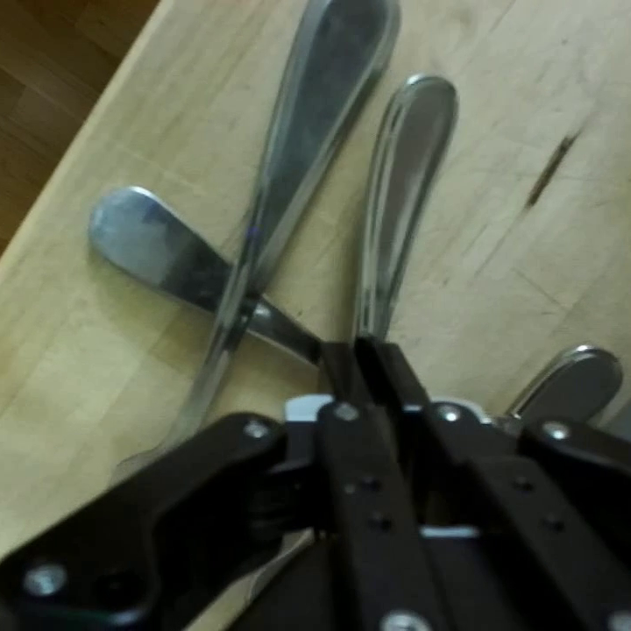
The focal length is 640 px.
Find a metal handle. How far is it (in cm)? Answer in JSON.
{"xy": [401, 185], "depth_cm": 15.9}
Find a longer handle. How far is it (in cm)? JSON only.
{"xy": [301, 148], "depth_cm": 15.5}
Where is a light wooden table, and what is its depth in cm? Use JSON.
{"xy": [25, 421], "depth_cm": 17.8}
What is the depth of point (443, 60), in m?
0.158
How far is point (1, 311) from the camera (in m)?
0.167
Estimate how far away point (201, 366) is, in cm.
17.7
